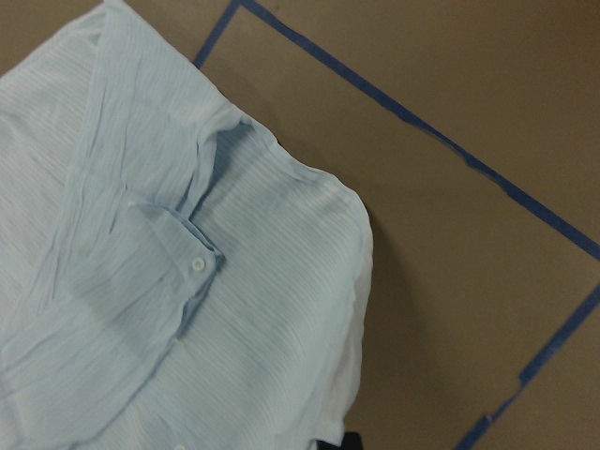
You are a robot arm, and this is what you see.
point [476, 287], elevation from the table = 0.0 centimetres
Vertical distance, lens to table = 38.8 centimetres
